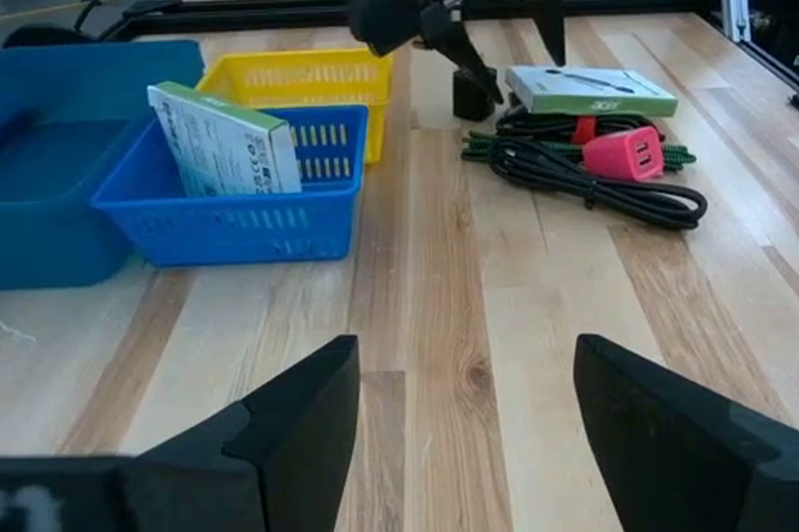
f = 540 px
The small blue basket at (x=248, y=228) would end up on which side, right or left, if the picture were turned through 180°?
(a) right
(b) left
a
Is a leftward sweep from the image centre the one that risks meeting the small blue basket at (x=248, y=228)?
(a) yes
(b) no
a
